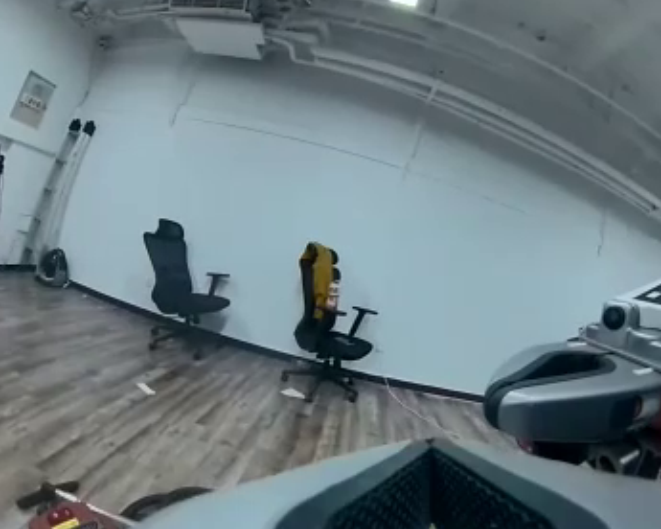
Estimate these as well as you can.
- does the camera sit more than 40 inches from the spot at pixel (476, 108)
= Yep.
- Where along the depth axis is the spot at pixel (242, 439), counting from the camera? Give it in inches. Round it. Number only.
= 58
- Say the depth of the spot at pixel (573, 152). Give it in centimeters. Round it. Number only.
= 203
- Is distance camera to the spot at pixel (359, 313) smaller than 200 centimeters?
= Nope.
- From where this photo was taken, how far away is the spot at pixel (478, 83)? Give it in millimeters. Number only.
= 2457
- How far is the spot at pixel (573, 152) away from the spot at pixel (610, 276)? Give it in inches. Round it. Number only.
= 65
